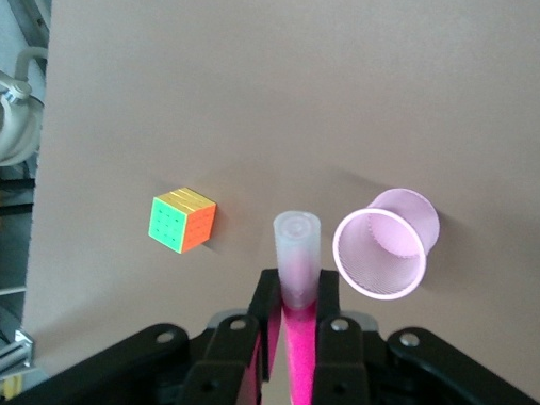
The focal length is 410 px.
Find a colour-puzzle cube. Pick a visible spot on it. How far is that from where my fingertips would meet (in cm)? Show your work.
Where the fingertips would meet: at (298, 312), depth ≈ 16.4 cm
Colour-puzzle cube: at (182, 221), depth ≈ 53.4 cm
Forward = object depth - fingertip depth = 53.4 - 16.4 = 37.0 cm
Right of the fingertips ≈ -17.3 cm
Down from the fingertips ≈ 2.2 cm
Distance = √(forward² + right² + down²) = √(37.0² + (-17.3)² + 2.2²) = 40.9 cm
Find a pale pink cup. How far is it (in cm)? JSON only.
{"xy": [382, 247], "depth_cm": 47.9}
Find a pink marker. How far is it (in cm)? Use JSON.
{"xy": [297, 262], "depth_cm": 14.3}
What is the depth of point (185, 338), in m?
0.11
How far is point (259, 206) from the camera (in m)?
0.55
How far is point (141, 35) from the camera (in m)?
0.59
